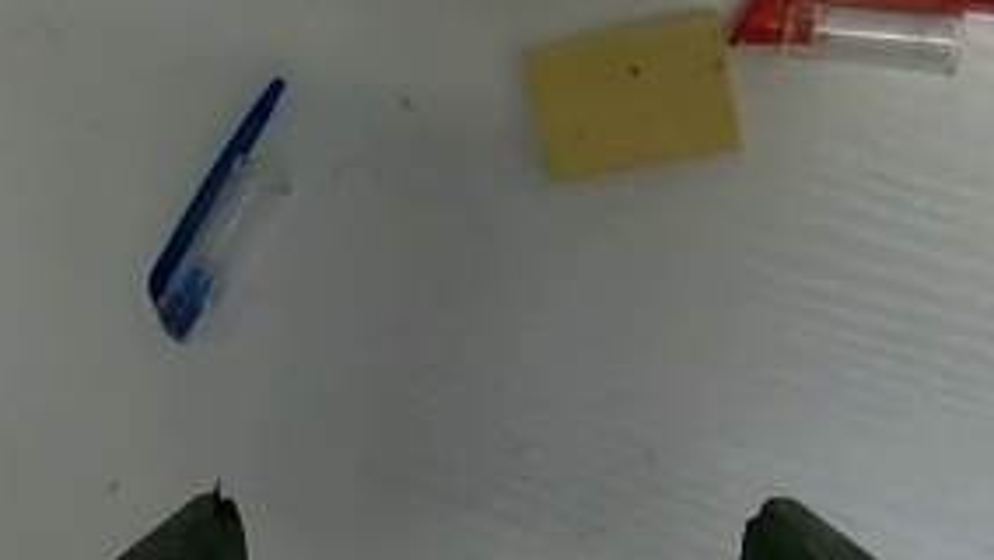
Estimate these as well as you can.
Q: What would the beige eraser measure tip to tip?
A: 3.1 cm
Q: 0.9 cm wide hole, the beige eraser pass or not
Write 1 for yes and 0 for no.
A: 0
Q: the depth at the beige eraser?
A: 22.1 cm
